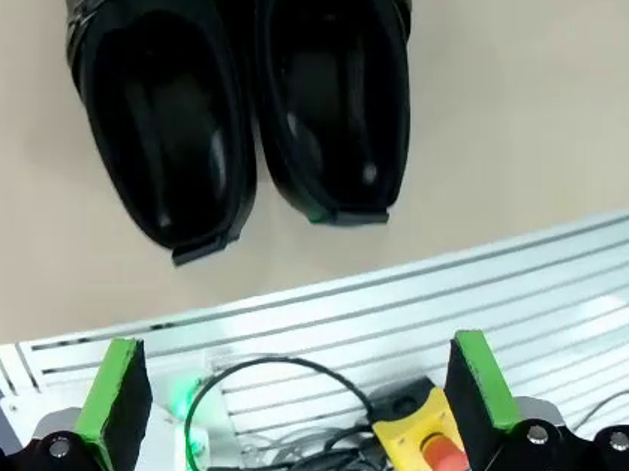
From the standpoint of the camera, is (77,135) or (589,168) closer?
(77,135)

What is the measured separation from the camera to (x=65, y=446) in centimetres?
9.9

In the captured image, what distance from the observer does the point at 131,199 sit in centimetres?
21.8

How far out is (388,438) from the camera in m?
0.516

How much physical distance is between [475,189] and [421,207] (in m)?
0.039

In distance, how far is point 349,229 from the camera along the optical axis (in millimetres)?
341

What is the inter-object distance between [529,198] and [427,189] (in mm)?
79

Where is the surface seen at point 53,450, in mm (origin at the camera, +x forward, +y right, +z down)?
(98, -54, 46)

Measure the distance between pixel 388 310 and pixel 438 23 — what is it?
304 mm

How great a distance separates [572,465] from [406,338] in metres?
0.458

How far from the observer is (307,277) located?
13.71 inches

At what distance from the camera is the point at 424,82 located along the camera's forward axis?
31.6 cm

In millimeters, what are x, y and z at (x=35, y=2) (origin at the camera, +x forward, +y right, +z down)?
(260, -159, -131)

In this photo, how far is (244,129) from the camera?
214 mm

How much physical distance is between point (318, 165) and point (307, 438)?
0.429m

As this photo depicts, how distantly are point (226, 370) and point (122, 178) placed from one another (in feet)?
1.103

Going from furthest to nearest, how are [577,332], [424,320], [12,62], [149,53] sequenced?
[577,332], [424,320], [12,62], [149,53]

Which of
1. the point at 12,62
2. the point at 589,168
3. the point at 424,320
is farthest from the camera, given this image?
the point at 424,320

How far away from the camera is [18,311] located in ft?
1.061

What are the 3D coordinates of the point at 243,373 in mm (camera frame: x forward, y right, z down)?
(526, -70, 138)

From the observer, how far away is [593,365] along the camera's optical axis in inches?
24.37

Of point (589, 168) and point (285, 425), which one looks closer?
point (589, 168)

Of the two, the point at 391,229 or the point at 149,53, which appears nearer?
the point at 149,53
